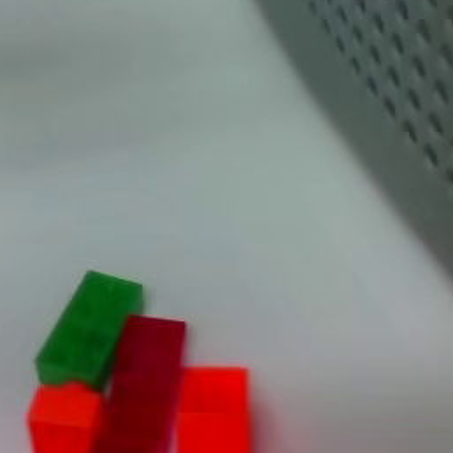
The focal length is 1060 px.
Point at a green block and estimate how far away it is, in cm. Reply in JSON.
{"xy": [79, 350], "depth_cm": 26.4}
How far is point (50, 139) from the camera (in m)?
0.346
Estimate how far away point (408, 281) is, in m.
0.290
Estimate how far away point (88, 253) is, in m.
0.306
